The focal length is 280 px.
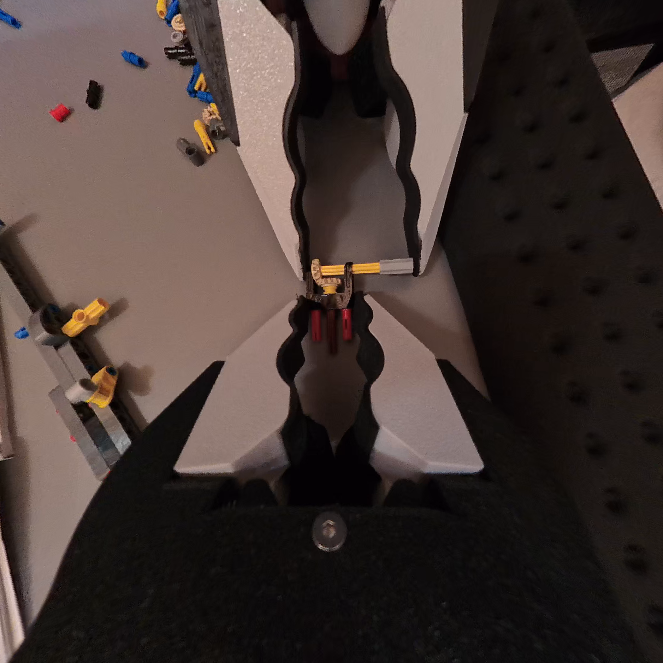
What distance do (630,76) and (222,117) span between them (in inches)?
11.83

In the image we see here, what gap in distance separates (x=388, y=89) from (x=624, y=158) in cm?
12.2

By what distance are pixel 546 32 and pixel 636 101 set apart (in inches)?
3.32

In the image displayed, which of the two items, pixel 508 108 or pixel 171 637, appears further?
pixel 508 108

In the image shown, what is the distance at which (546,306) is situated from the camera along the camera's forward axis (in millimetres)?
127

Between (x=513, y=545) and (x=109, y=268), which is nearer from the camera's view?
(x=513, y=545)

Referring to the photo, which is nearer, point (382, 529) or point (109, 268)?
point (382, 529)

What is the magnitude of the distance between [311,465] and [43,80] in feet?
0.96

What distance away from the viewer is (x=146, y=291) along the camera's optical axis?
16.0cm

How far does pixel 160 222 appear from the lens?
0.17 metres

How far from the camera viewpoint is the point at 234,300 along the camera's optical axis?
0.16 meters

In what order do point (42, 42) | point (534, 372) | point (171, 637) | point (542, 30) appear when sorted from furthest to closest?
point (42, 42), point (542, 30), point (534, 372), point (171, 637)

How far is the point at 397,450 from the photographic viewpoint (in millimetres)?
67

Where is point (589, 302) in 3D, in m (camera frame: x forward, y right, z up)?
(0.126, 0.115, 0.013)

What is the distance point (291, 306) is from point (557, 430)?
0.12 meters

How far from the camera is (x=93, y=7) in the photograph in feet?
0.64

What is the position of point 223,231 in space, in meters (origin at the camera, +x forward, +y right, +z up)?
(0.164, -0.062, 0.057)

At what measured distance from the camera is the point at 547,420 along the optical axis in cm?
12.0

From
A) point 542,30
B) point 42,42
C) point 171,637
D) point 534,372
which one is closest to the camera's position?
point 171,637

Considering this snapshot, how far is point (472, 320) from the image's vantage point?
0.465ft

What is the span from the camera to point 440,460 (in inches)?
2.54

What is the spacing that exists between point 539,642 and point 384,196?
17.1 cm

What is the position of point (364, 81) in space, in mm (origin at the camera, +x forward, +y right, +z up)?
(122, 14, 107)
